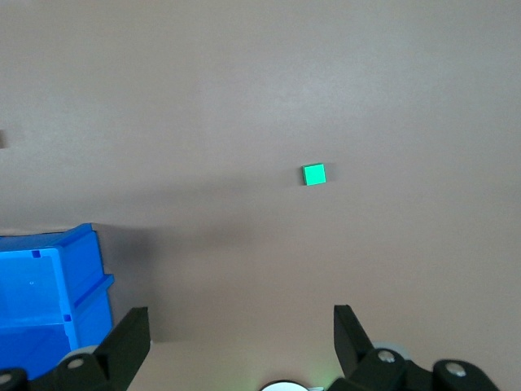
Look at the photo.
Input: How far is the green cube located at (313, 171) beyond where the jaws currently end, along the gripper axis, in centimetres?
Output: 42.9 centimetres.
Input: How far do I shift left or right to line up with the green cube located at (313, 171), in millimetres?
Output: 110 millimetres to the right.
